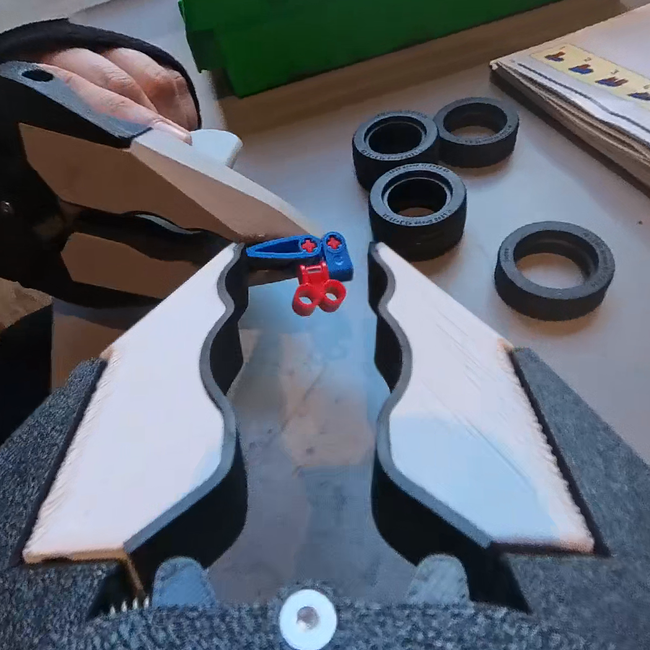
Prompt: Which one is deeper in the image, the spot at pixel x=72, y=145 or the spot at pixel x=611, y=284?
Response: The spot at pixel x=611, y=284.

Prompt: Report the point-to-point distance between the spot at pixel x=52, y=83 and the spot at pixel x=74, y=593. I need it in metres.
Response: 0.149 m.

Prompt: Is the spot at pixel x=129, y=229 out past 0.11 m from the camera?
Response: Yes.

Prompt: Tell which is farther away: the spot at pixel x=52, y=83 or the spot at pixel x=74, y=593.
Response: The spot at pixel x=52, y=83.

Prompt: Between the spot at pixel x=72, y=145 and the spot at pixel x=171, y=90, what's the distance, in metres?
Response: 0.072 m.

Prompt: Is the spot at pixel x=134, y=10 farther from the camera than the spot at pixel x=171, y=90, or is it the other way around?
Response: The spot at pixel x=134, y=10.

